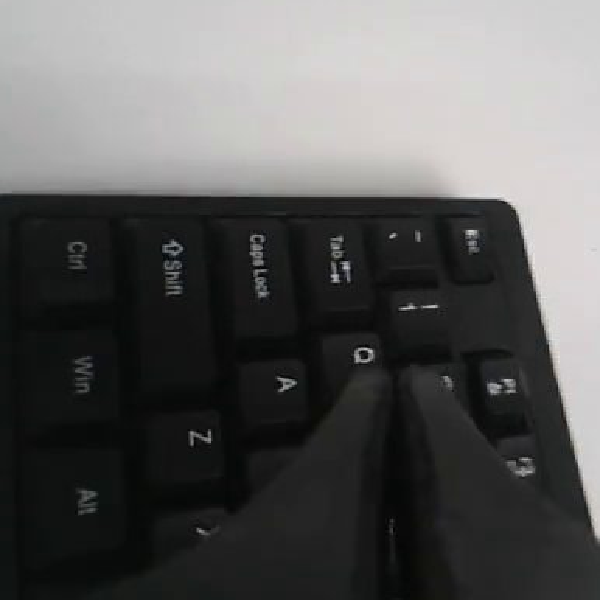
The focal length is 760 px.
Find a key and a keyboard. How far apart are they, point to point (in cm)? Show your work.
Key: pixel (72, 488), depth ≈ 14.3 cm
Keyboard: pixel (131, 358), depth ≈ 15.6 cm
Difference in the image plane ≈ 2.3 cm
Depth difference = 15.6 - 14.3 = 1.3 cm
Distance = sqrt(difference in the image plane^2 + depth difference^2) = sqrt(2.3^2 + 1.3^2) = 2.6 cm
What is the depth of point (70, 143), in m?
0.185
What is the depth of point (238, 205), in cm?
18.0
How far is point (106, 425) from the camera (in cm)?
14.9
